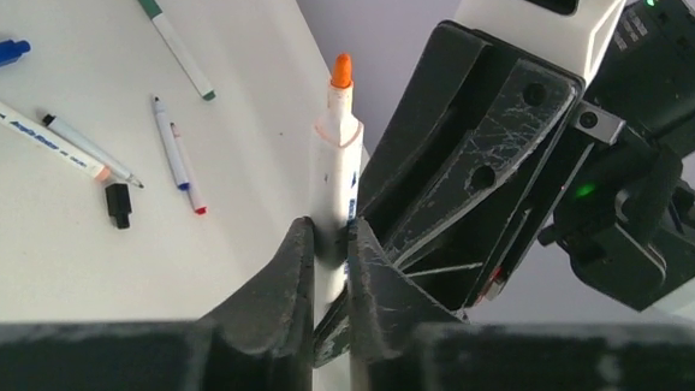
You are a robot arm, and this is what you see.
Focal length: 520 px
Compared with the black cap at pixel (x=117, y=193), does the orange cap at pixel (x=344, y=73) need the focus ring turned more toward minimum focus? Yes.
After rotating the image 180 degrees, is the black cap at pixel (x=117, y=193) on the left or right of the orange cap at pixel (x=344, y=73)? Right.
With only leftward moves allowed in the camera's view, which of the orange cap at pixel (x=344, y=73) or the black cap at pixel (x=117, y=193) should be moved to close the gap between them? The orange cap.
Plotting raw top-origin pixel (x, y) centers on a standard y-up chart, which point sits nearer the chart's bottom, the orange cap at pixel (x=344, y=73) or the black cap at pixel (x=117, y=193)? The orange cap.
